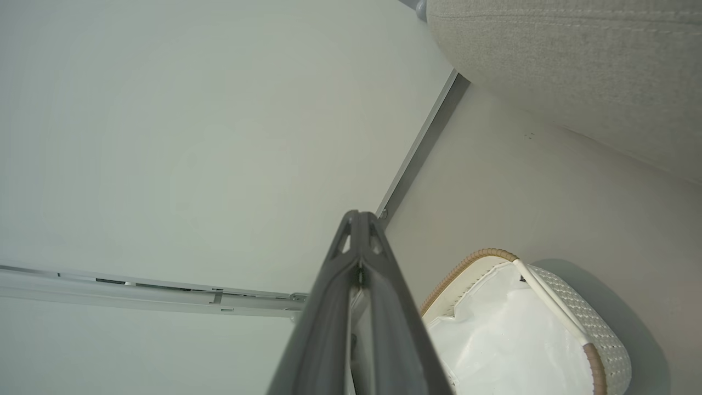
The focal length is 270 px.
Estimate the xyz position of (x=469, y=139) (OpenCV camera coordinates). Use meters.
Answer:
(0.299, -0.143, 0.677)

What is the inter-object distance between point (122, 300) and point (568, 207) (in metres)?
1.041

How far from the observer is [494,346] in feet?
1.452

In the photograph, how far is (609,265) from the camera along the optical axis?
14.58 inches

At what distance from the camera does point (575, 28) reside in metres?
0.172

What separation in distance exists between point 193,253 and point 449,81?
0.868 m

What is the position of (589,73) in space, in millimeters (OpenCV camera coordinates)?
(166, -85, 181)

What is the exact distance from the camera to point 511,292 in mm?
433

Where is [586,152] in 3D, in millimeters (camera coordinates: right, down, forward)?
(385, -71, 431)

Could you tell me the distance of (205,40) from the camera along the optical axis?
538 mm

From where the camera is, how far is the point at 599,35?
6.29 inches

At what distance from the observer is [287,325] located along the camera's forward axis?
846 millimetres

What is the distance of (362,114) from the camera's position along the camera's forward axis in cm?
68.7

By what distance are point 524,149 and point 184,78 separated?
2.352ft

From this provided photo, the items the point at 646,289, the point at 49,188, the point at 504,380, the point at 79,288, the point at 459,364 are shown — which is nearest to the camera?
the point at 646,289

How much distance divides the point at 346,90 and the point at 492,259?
0.481 m

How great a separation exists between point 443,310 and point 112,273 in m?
0.916

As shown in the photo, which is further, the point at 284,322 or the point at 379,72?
the point at 284,322

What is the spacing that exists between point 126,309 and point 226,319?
254mm

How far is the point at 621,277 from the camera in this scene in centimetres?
35.5

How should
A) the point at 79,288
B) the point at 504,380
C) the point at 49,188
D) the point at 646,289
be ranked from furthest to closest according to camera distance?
the point at 79,288 → the point at 49,188 → the point at 504,380 → the point at 646,289

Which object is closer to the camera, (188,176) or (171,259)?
(188,176)

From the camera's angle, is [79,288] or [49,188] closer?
[49,188]
